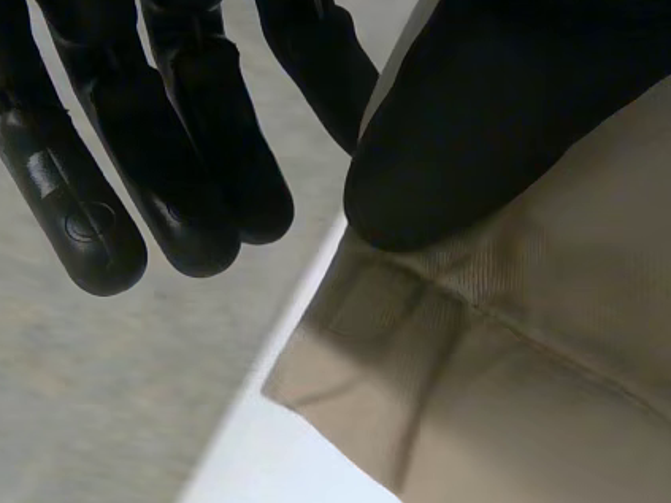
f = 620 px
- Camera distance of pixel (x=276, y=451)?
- 0.394 meters
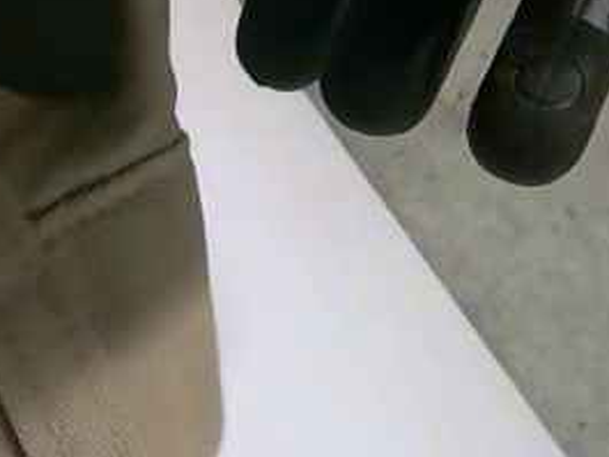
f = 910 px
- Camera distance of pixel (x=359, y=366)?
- 0.371 meters
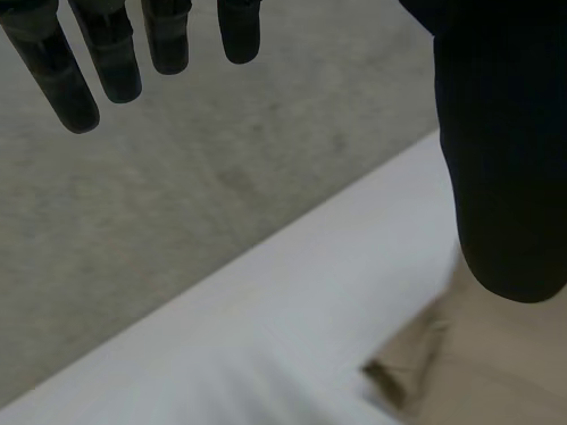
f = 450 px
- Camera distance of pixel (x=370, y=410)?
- 0.284 meters
